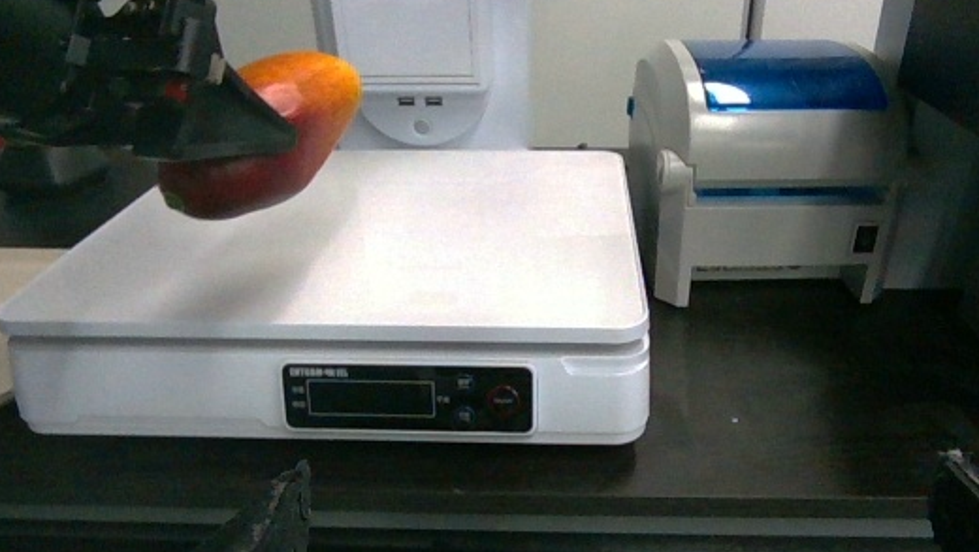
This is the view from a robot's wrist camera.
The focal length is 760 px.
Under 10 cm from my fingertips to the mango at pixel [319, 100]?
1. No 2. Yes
1
